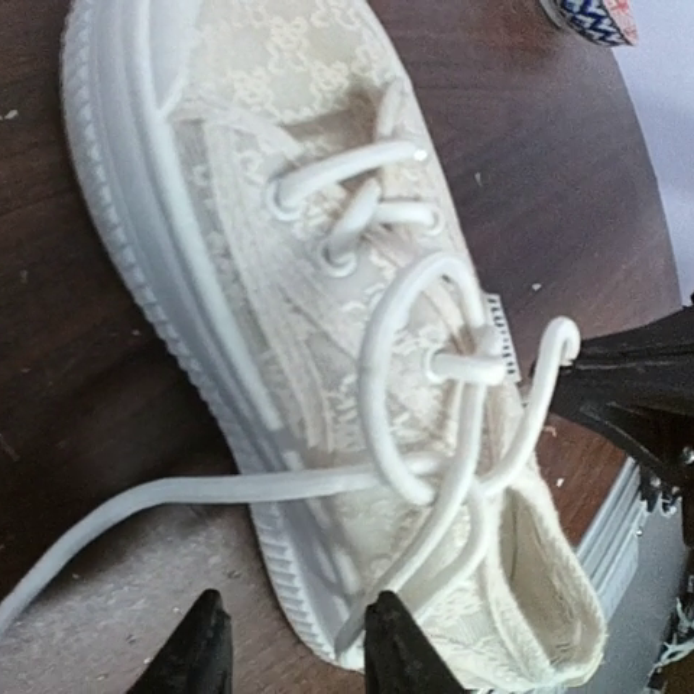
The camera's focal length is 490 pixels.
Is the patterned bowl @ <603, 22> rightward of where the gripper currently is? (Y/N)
Y
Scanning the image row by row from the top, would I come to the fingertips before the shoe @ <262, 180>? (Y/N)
N.
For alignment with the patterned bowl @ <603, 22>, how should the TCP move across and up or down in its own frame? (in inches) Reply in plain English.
The in-plane displacement from the gripper axis to the patterned bowl @ <603, 22> amounts to 8.7 inches right and 8.3 inches up.
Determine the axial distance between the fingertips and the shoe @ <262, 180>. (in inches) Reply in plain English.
For the fingertips to be even with the shoe @ <262, 180>, the arm must advance 1.3 inches.
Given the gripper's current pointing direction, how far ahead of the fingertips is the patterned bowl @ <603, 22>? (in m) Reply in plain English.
Measured along the approach axis, the fingertips are short of the patterned bowl @ <603, 22> by 0.262 meters.
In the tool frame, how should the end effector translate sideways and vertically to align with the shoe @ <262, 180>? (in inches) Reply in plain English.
To center the shoe @ <262, 180> on the tool axis, the gripper moves 0.3 inches left and 3.2 inches up.
